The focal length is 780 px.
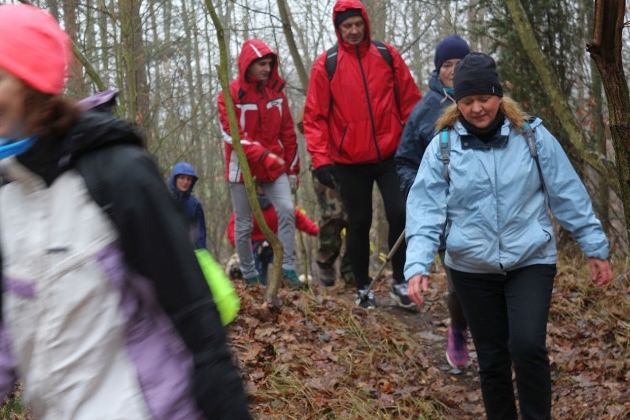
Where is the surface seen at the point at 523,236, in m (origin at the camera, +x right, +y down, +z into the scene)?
(1.06, 0.13, 3.93)

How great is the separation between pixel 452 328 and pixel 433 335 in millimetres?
1069

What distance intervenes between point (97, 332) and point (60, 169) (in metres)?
0.40

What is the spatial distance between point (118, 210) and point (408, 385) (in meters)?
4.45

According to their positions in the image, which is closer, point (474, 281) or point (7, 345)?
point (7, 345)

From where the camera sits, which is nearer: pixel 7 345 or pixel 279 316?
pixel 7 345

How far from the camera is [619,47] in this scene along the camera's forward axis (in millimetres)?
3092

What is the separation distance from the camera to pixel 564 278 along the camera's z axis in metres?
7.70

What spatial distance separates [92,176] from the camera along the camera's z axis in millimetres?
1808

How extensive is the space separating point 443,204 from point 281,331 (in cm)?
270

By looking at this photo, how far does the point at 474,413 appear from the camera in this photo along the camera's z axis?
5663 millimetres

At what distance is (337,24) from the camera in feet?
21.8

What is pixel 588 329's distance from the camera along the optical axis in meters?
6.68

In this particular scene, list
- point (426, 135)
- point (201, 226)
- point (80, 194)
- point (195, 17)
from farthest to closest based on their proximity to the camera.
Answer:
point (195, 17), point (201, 226), point (426, 135), point (80, 194)

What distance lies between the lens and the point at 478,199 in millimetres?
4023

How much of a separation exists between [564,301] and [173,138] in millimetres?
8992

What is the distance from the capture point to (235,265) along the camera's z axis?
9339 mm

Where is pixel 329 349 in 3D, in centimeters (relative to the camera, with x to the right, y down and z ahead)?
(12, 111, 616)

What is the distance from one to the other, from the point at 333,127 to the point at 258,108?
1.15m

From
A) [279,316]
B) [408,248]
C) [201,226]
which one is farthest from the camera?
[201,226]

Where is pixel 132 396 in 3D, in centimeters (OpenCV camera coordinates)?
(-43, 43, 181)

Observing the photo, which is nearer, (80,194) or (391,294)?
(80,194)

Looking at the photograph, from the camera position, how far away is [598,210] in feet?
28.8
